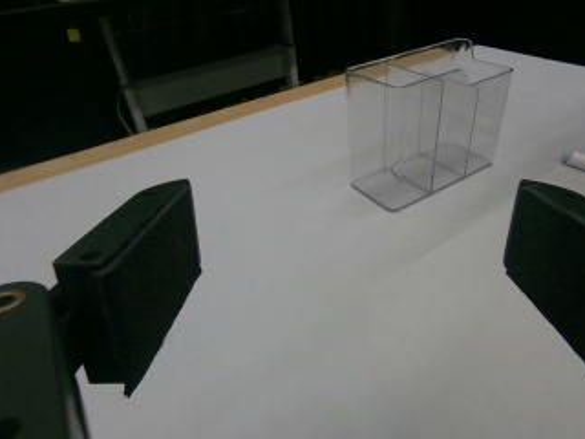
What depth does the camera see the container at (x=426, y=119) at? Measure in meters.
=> approx. 0.279 m
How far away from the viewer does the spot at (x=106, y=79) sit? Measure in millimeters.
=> approx. 1691 mm
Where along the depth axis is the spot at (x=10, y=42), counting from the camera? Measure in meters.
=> approx. 1.545 m
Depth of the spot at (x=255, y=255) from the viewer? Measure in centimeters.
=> approx. 29.7 cm
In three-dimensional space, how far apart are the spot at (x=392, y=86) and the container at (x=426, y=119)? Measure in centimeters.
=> approx. 4.1 cm
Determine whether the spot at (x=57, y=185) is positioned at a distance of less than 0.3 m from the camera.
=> no
